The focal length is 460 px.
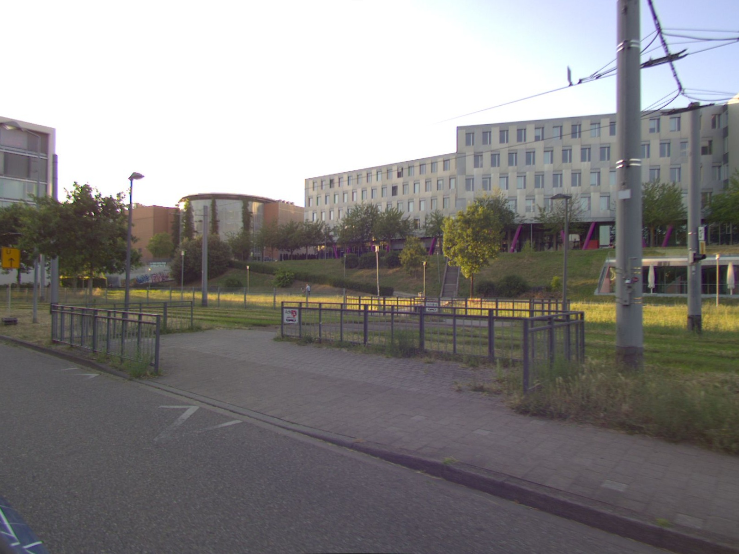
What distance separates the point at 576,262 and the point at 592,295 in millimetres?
9421

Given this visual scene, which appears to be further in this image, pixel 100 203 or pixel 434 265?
pixel 434 265

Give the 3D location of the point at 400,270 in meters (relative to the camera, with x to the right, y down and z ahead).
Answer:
(4.75, -1.00, 71.14)

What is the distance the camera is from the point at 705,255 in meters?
51.6

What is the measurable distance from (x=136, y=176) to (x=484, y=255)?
32793 mm

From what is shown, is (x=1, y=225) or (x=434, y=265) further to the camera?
(x=434, y=265)

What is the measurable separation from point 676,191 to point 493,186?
81.3 feet

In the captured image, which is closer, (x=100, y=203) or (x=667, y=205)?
(x=100, y=203)

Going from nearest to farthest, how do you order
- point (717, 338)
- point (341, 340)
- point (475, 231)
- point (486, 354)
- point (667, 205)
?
point (486, 354) → point (341, 340) → point (717, 338) → point (475, 231) → point (667, 205)

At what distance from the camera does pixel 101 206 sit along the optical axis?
15803 millimetres

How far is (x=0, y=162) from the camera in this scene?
2540 inches

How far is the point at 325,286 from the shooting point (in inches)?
2812

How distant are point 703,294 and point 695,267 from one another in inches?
388

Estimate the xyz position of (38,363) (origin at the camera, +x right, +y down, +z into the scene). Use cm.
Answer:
(-691, 175, 949)

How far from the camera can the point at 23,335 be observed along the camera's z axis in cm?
1416

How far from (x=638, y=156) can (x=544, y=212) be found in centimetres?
6438

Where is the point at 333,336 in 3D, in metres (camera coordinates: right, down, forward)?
(-0.94, 1.50, 11.85)

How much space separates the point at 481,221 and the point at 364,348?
1361 inches

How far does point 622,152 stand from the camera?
635 centimetres

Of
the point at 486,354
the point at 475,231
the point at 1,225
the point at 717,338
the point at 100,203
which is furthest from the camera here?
the point at 1,225

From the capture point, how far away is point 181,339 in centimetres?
1229

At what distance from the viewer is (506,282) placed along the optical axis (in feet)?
175

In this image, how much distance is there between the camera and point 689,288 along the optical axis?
1785 inches
